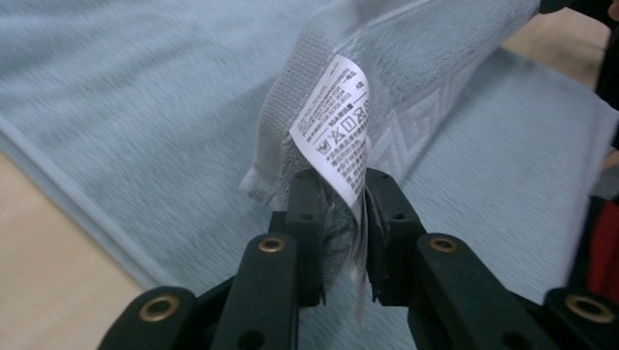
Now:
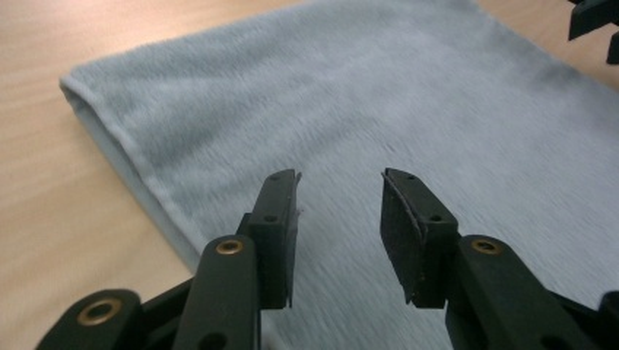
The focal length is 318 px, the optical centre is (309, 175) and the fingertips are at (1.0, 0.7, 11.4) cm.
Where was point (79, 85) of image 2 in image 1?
out of view
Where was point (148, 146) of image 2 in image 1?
out of view
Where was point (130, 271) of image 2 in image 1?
out of view
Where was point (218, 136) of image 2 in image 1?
[50, 60]
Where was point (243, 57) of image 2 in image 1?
[86, 2]
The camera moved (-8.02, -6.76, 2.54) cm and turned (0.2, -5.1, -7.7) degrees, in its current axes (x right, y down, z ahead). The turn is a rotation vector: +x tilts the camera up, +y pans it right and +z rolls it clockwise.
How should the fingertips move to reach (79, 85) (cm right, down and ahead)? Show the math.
In image 1: out of view, so can't triangulate
Depth ≈ 16.1 cm
Right of the camera ≈ -11.8 cm
Down from the camera ≈ -4.6 cm
From the fingertips = (right, down, depth) − fingertips = (-11.8, -4.6, 16.1) − (1.0, 0.7, 11.4) = (-12.8, -5.3, 4.7) cm
Would the fingertips close on that exact spot? no
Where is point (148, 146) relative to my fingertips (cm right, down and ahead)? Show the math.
In image 1: out of view, so can't triangulate
Depth ≈ 15.7 cm
Right of the camera = (x − centre x) × depth / focal length = (148 − 309) × 15.7 / 318 = -7.9 cm
Down from the camera = (y − centre y) × depth / focal length = (146 − 175) × 15.7 / 318 = -1.4 cm
From the fingertips = (right, down, depth) − fingertips = (-7.9, -1.4, 15.7) − (1.0, 0.7, 11.4) = (-8.9, -2.1, 4.3) cm
Would the fingertips close on that exact spot? no
